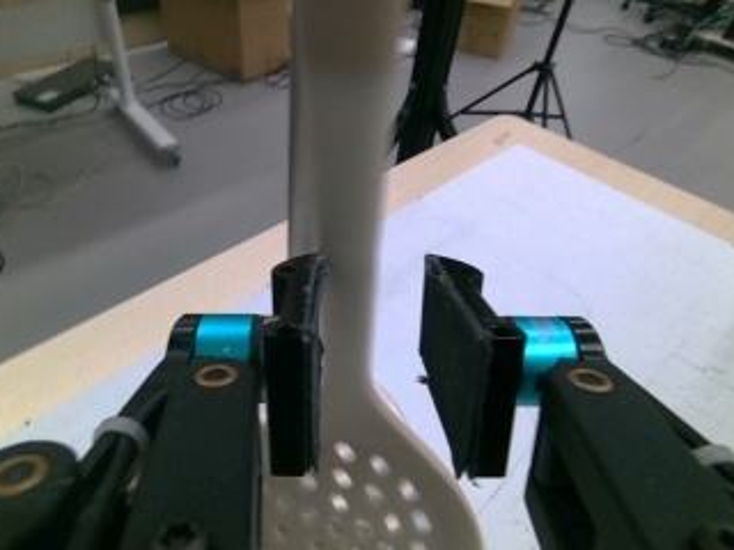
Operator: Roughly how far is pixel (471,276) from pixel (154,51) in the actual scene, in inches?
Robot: 105.0
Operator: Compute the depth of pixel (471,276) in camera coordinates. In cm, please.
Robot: 10.0
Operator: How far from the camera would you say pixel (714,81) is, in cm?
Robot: 276.6
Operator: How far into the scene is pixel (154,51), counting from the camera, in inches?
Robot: 90.8
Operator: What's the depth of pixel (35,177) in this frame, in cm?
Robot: 151.8
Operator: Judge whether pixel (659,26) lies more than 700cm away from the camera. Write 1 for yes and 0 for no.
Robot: 0
